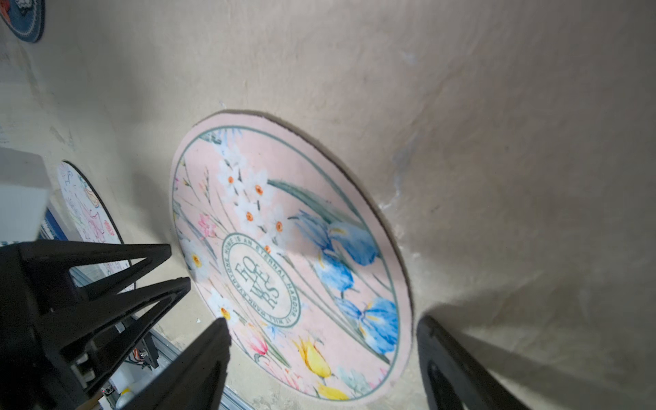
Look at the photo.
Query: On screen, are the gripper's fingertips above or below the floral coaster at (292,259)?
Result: below
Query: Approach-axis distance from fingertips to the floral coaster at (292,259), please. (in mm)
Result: 36
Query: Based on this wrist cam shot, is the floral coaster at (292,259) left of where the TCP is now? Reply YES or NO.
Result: YES
